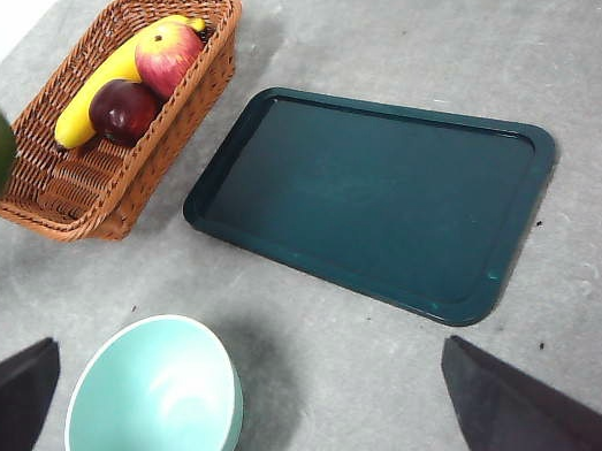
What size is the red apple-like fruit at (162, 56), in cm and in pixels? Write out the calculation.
Real span ≈ 6.7 cm
Edges: (145, 82), (185, 24)
Span in the image = √((185 - 145)² + (82 - 24)²) = 70 px
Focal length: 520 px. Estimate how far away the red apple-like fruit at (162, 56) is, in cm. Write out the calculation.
Depth = focal length × real span / span in the image = 520 × 6.7 / 70 = 49.8 cm
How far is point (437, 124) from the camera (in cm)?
41.2
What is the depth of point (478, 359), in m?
0.106
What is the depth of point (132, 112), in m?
0.487
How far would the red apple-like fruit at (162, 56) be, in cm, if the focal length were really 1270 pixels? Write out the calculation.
Depth = focal length × real span / span in the image = 1270 × 6.7 / 70 = 121.6 cm
